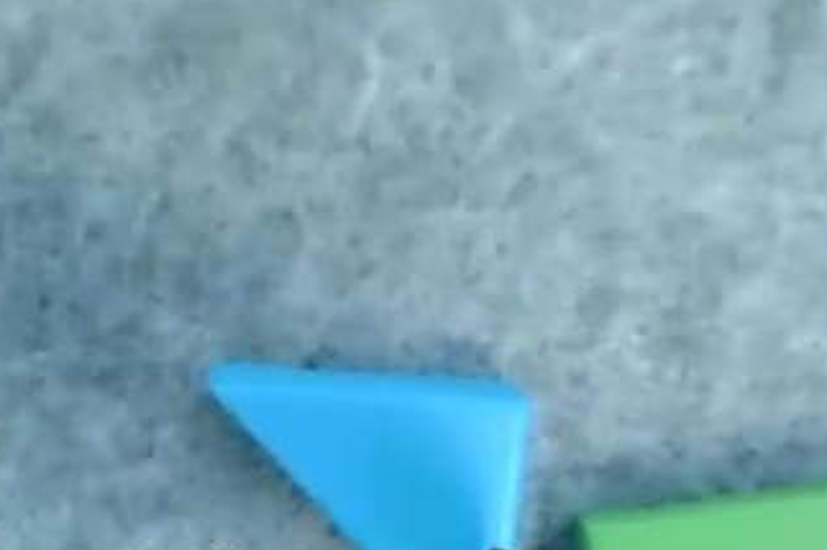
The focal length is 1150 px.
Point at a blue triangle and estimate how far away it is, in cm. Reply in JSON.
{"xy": [408, 459], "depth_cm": 12.5}
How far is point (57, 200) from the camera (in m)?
0.125
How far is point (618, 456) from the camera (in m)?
0.132
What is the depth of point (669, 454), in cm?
13.2
